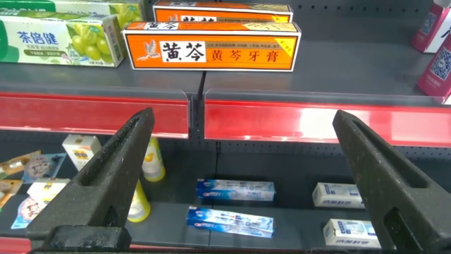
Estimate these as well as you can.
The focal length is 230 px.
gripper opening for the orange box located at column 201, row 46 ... 5.1 cm
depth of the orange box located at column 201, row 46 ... 25.3 cm
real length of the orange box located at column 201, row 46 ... 18.8 cm
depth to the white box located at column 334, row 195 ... 58.0 cm
